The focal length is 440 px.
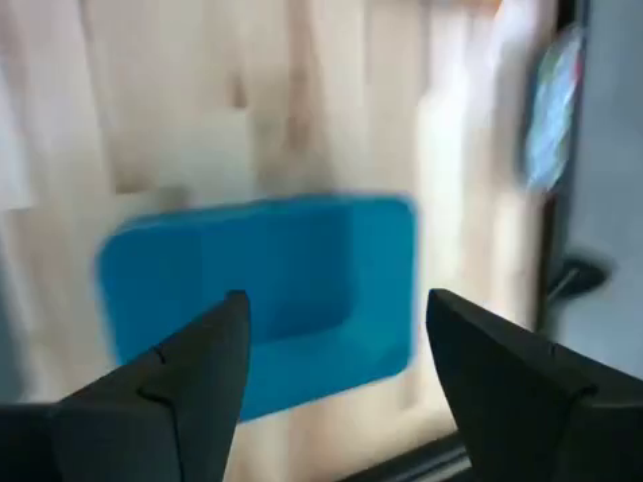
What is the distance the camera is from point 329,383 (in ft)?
1.008

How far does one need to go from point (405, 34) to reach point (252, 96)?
0.123m

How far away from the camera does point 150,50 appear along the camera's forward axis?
0.824 feet

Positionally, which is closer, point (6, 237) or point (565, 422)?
point (565, 422)

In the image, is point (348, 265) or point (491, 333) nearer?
point (491, 333)

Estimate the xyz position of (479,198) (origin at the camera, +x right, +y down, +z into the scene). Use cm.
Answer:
(14.2, -3.8, 40.0)

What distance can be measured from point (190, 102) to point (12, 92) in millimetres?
95

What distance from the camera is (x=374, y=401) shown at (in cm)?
40.2

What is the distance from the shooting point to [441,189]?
379mm

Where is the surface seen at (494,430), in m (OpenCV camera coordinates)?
(0.031, 0.034, 0.079)

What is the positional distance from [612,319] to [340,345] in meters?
0.386

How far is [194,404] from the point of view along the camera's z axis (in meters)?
0.066

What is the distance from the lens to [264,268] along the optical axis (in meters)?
0.307

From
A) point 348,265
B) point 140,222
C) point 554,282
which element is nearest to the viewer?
point 140,222

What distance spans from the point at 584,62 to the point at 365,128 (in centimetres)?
20.8

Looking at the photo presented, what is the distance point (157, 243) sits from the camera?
0.273 m

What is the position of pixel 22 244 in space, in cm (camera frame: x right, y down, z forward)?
(-17.3, 0.2, 24.6)

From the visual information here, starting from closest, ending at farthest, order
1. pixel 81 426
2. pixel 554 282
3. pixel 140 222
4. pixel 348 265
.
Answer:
1. pixel 81 426
2. pixel 140 222
3. pixel 348 265
4. pixel 554 282

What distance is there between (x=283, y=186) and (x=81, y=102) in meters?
0.137

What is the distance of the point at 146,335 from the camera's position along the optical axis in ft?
0.920

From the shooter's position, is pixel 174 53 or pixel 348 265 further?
pixel 348 265

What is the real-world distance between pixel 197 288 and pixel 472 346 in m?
0.235

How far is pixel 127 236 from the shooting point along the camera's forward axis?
0.263 meters
